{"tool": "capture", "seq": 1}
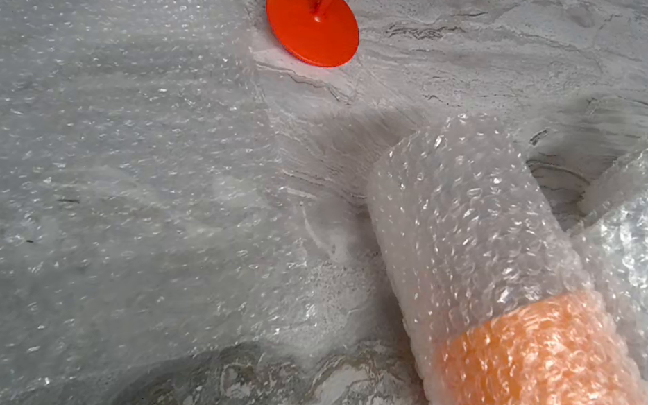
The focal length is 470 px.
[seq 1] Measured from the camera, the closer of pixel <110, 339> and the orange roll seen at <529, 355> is the orange roll seen at <529, 355>.
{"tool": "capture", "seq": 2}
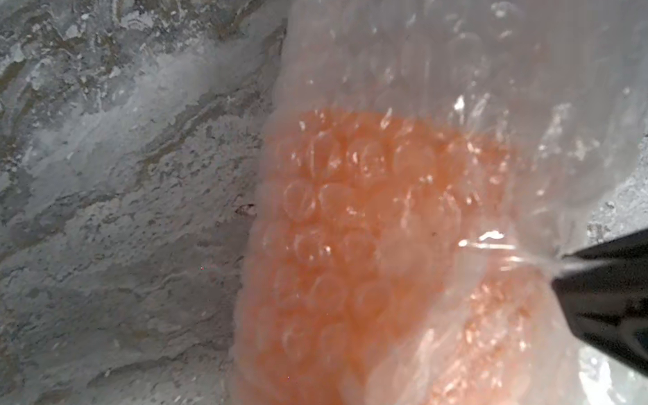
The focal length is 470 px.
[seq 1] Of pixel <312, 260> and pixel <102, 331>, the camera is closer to pixel <102, 331>.
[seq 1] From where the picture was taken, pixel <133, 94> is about 12.0 inches away.
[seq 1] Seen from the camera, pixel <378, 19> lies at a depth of 15.3 inches.
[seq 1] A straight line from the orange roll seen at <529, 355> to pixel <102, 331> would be 7.6 inches long.
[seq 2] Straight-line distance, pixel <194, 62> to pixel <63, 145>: 2.1 inches.
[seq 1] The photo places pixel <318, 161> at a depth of 12.0 inches.
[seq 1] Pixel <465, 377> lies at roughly 7.3 inches from the camera.
